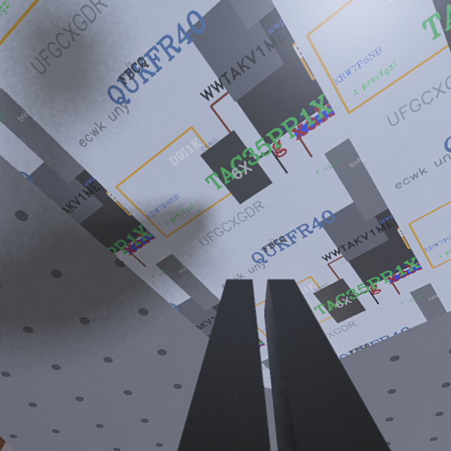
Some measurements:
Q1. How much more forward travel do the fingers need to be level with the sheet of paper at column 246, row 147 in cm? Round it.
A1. 8

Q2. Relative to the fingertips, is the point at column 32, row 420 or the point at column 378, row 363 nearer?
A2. point at column 378, row 363

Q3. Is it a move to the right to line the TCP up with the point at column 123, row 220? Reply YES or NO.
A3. NO.

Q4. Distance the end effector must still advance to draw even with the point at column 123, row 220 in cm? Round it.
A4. 8

